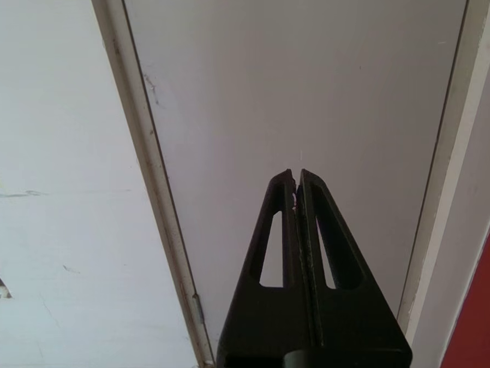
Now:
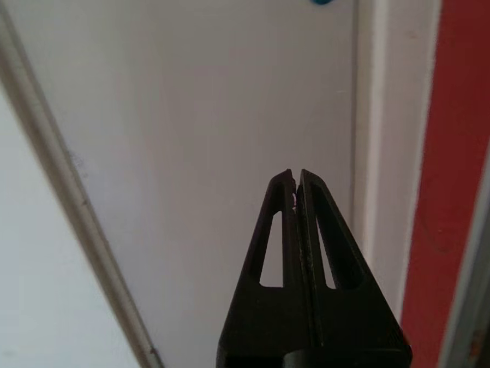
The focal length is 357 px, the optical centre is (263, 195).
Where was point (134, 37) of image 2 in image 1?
out of view
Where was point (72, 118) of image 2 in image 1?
[153, 40]
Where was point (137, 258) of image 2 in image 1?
[194, 199]
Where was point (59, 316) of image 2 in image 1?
[114, 242]
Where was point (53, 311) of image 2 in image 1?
[110, 236]
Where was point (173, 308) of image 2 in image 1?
[221, 258]
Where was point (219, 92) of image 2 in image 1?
[304, 29]
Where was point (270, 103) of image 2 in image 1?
[358, 48]
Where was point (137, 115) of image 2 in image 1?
[216, 45]
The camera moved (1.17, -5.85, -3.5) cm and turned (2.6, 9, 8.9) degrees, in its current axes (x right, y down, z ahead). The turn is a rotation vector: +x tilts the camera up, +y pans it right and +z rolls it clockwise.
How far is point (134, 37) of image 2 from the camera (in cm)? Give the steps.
In image 1: out of view, so can't triangulate
Depth ≈ 52.5 cm
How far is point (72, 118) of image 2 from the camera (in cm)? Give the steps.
In image 1: (153, 40)
Lens distortion: small
With the camera's turn undone = (153, 40) rotated by (-2.6, -9, -8.9) degrees = (67, 73)
Disparity in y = 73 - 118 = -45 px
Pixels from centre = 73 - 195 = -122 px
Depth = (focal length · move down - pixels from centre · move ahead) / disparity = (357 · (-5.85) - (-122) · (-3.5)) / (-45) = (-2088.45 - 427) / (-45) = -2515.45 / (-45) = 55.9 cm
